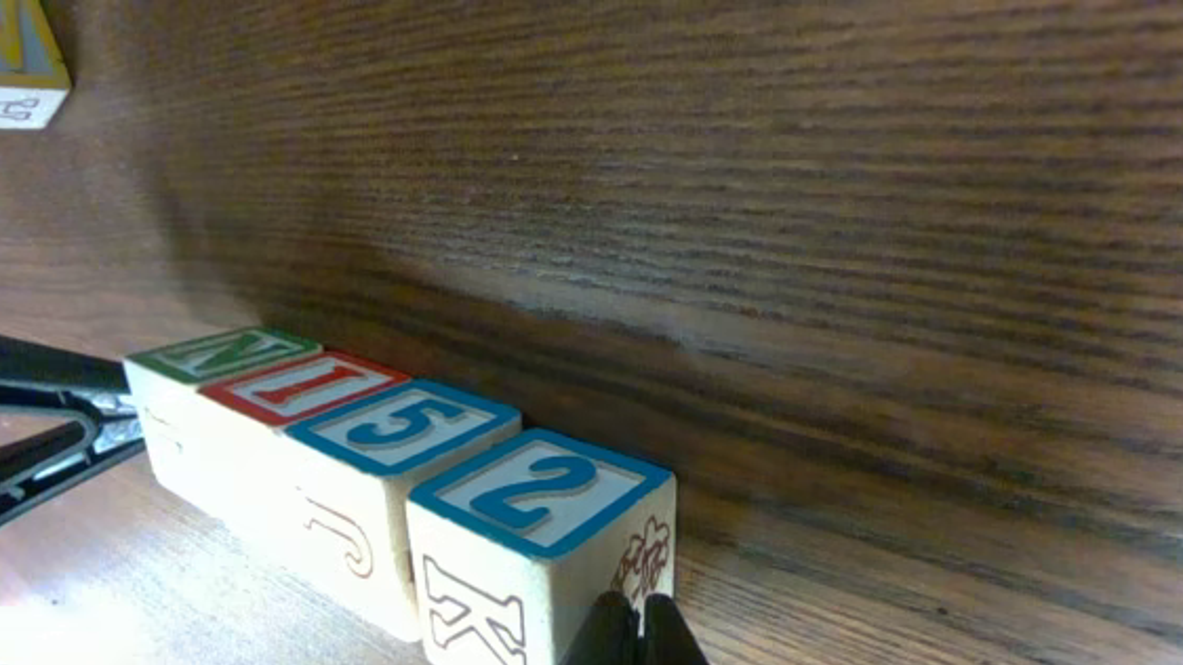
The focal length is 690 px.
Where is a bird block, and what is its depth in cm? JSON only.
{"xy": [542, 525], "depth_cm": 9.0}
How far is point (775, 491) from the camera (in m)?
0.097
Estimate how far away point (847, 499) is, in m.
0.091
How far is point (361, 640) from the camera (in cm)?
18.7
